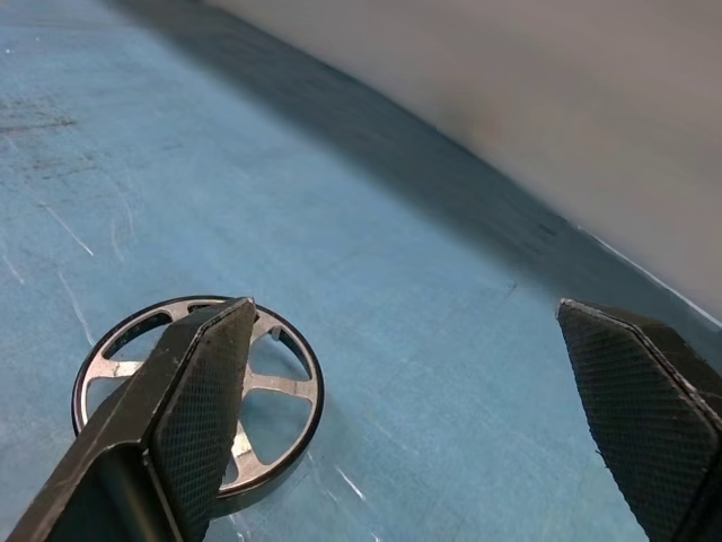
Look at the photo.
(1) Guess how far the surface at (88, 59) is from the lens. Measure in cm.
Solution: approximately 39.5 centimetres
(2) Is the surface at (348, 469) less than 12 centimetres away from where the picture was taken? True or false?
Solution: false
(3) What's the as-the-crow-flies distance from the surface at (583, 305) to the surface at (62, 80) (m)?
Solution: approximately 0.413 metres
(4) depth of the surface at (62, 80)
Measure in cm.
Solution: approximately 35.0 centimetres
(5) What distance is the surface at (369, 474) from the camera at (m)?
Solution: approximately 0.188 metres
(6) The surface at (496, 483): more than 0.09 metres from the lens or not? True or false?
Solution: true
